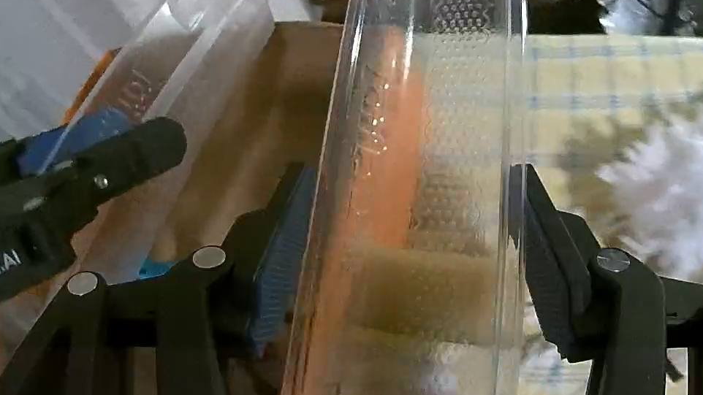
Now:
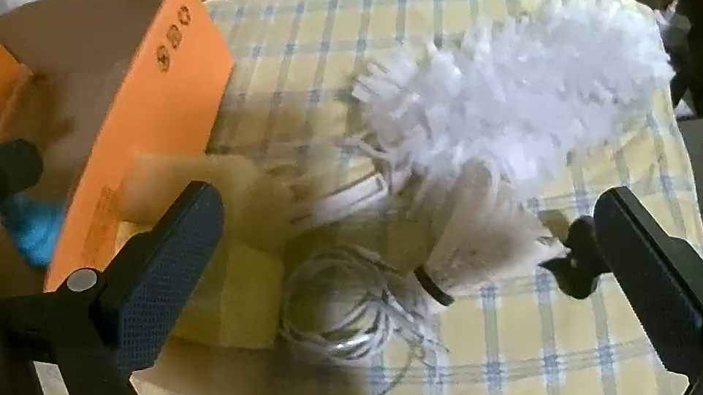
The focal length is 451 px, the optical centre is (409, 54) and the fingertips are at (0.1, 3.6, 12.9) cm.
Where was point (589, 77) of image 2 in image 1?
out of view
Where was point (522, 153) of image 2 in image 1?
out of view
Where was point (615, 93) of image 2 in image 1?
out of view
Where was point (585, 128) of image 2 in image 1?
out of view
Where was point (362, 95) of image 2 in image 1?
[610, 177]
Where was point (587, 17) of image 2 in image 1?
out of view
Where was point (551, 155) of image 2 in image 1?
out of view
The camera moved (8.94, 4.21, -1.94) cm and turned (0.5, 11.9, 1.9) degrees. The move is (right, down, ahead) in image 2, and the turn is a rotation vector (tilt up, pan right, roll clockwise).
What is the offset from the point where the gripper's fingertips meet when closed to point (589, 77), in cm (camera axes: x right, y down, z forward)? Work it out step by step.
Same point in image 1: out of view, so can't triangulate
Estimated depth ≈ 23.6 cm
Right of the camera ≈ 10.0 cm
Down from the camera ≈ 1.3 cm
From the fingertips = (right, down, depth) - fingertips = (10.0, 1.3, 23.6) - (0.1, 3.6, 12.9) = (9.9, -2.3, 10.7) cm
Between the fingers? no
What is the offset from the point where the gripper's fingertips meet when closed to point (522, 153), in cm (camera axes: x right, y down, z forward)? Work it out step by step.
Same point in image 1: out of view, so can't triangulate
Estimated depth ≈ 22.6 cm
Right of the camera ≈ 5.9 cm
Down from the camera ≈ 5.2 cm
From the fingertips = (right, down, depth) - fingertips = (5.9, 5.2, 22.6) - (0.1, 3.6, 12.9) = (5.8, 1.6, 9.7) cm
Between the fingers? no
